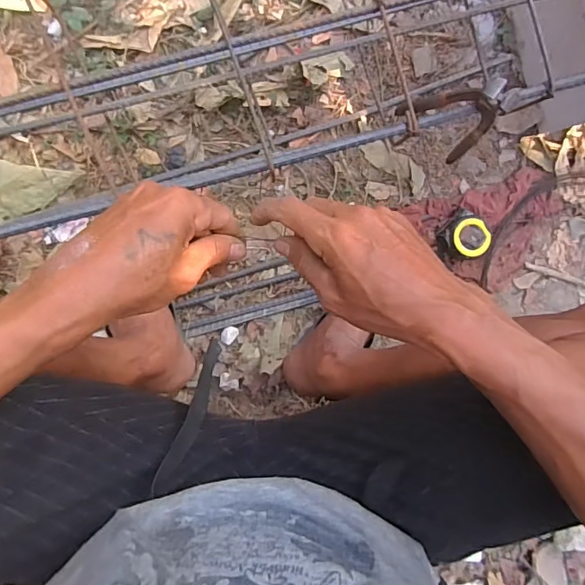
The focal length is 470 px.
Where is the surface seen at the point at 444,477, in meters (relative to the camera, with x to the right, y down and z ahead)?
(0.139, 0.162, 0.447)

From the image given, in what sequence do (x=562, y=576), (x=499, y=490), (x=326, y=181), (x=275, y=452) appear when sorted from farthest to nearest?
(x=562, y=576) → (x=326, y=181) → (x=275, y=452) → (x=499, y=490)

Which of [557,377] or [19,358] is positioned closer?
[19,358]

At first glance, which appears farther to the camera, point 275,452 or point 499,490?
point 275,452

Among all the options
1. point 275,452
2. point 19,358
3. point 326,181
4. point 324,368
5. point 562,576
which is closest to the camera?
point 19,358

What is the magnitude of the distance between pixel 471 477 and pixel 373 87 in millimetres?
532

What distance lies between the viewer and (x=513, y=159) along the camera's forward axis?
2.302ft

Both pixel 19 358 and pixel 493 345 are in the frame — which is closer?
pixel 19 358

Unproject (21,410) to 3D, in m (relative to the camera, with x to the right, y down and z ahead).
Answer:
(-0.201, 0.084, 0.374)

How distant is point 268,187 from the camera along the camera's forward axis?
688mm

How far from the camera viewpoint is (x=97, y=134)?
2.145 ft

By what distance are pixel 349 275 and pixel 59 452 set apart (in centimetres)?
27.2

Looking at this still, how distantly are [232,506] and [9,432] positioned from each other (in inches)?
7.10

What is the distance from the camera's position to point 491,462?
1.421 feet

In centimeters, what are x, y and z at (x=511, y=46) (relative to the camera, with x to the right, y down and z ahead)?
(33.3, -37.3, 64.4)

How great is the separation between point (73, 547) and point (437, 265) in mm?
368

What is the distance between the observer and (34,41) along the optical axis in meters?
0.625

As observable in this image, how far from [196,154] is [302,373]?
353 millimetres

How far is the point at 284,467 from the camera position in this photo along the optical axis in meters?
0.482

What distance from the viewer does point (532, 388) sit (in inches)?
12.22

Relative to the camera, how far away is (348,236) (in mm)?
319

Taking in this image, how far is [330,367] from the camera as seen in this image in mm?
626

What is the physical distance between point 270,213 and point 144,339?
33.2 centimetres
